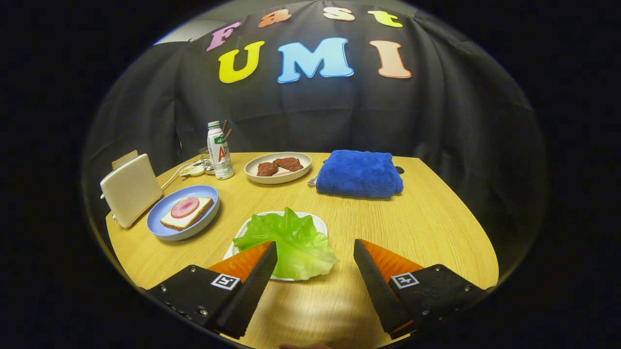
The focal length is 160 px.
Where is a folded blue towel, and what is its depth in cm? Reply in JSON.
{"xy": [359, 173], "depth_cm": 32.8}
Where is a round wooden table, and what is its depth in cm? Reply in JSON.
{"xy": [426, 227], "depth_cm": 21.4}
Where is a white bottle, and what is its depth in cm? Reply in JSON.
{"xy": [219, 154], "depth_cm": 42.0}
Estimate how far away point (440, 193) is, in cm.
29.6
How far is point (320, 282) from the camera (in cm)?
15.2
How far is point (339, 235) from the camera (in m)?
0.230
